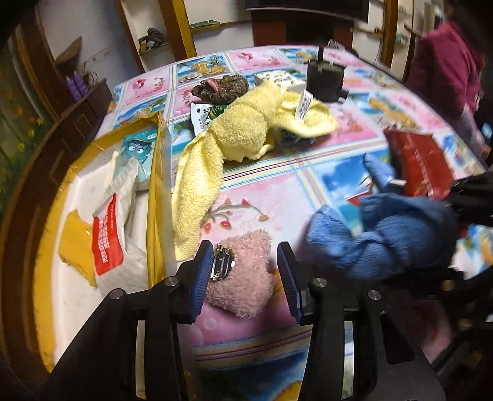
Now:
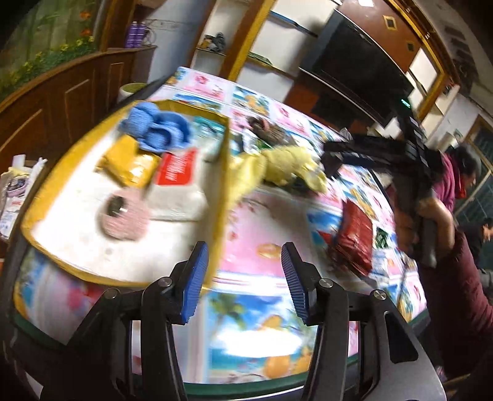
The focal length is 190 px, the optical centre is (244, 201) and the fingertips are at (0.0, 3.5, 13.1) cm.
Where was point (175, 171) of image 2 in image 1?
[104, 248]
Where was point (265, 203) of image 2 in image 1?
[244, 201]
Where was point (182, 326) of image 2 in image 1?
out of view
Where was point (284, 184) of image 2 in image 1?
[265, 152]
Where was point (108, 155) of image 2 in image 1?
[59, 253]
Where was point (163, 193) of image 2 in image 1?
[107, 283]
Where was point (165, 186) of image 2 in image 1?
[103, 275]
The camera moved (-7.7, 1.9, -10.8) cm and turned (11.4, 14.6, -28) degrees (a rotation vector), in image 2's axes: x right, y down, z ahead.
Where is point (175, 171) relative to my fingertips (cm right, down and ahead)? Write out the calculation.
Same point in image 1: (104, 248)
Lens distortion: too large to triangulate
Estimated depth ≈ 18.7 cm
Right of the camera ≈ -7.1 cm
Down from the camera ≈ -3.1 cm
Offset = (right, down, depth) - fingertips = (-7.1, -3.1, 18.7) - (0.0, 3.5, 13.1) = (-7.1, -6.6, 5.6) cm
Is that point where the fingertips would close? no
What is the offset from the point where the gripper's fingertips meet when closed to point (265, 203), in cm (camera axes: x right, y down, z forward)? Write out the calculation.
Same point in image 1: (244, 201)
Lens distortion: small
With the camera's turn undone = (244, 201) rotated by (-11.4, -14.6, 28) degrees = (186, 226)
Parallax in x = 186 - 265 = -79 px
Pixels from centre = 186 - 244 = -58 px
Depth = (focal length * move right - pixels from centre * move ahead) / parallax = (190 * (-7.7) - (-58) * (-10.8)) / (-79) = (-1463 - 626.4) / (-79) = -2089.4 / (-79) = 26.4 cm
Right of the camera = (x - centre x) * depth / focal length = (265 - 244) * 26.4 / 190 = 2.9 cm
Down from the camera = (y - centre y) * depth / focal length = (203 - 201) * 26.4 / 190 = 0.3 cm
Offset = (right, down, depth) - fingertips = (2.9, 0.3, 26.4) - (0.0, 3.5, 13.1) = (2.9, -3.2, 13.3) cm
Is that point where the fingertips would close? no
